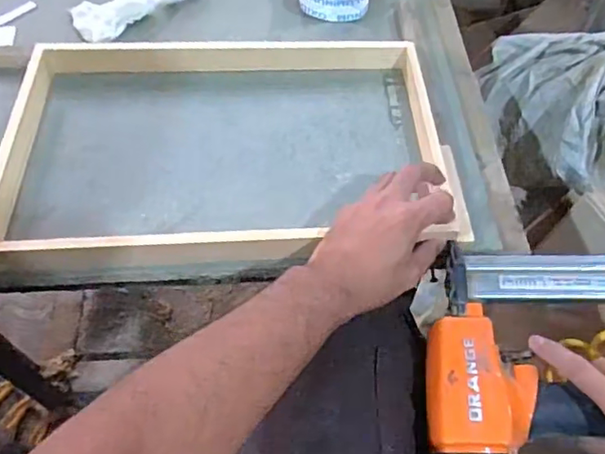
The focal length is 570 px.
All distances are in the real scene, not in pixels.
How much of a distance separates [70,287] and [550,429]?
1.295 ft

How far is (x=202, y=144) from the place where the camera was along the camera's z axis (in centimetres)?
54.9

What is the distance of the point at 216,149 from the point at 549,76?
427 millimetres

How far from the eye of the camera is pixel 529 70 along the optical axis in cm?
70.3

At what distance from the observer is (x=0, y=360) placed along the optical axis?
28.87 inches

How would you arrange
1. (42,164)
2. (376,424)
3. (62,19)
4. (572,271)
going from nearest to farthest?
(376,424), (572,271), (42,164), (62,19)

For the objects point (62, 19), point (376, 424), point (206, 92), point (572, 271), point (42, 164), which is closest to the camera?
point (376, 424)

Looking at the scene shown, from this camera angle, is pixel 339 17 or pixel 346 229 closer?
pixel 346 229

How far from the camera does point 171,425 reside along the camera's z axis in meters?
0.265

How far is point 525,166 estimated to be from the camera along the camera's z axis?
2.421 ft

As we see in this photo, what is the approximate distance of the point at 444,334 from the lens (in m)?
0.411

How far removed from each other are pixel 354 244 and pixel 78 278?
9.57 inches

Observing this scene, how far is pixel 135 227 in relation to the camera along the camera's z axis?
1.636ft

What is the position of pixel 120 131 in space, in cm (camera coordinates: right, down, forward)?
(-17.6, -9.3, 55.8)

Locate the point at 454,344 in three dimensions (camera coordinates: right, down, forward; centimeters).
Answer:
(11.1, 8.5, 40.8)

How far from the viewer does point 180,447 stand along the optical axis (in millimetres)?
265

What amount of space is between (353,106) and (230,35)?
16.9 centimetres

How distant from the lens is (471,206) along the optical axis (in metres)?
0.502

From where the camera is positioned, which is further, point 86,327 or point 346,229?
point 86,327

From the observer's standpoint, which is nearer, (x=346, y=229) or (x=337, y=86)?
(x=346, y=229)

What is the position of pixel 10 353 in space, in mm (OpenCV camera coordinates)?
(-368, 159, 748)

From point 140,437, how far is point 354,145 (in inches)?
14.29

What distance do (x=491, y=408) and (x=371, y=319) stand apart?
0.340ft
